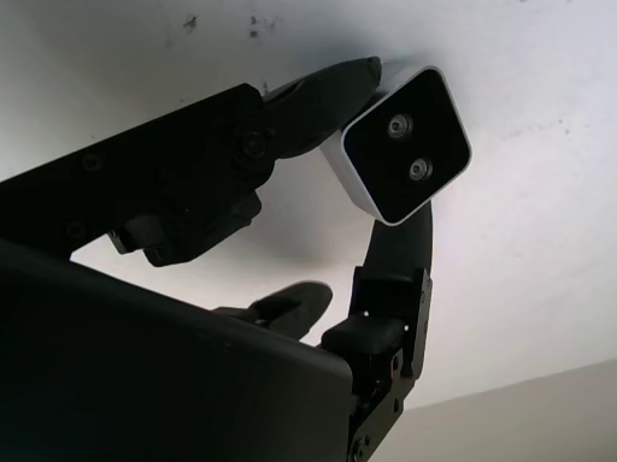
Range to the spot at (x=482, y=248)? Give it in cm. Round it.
29 centimeters
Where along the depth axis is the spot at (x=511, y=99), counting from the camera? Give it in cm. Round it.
20 centimeters
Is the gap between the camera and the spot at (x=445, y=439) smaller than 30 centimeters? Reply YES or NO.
NO
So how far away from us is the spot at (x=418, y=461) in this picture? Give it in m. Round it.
0.64 meters
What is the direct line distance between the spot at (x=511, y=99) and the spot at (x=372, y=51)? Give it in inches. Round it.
3 inches
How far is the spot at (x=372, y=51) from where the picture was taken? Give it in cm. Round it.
17 centimeters
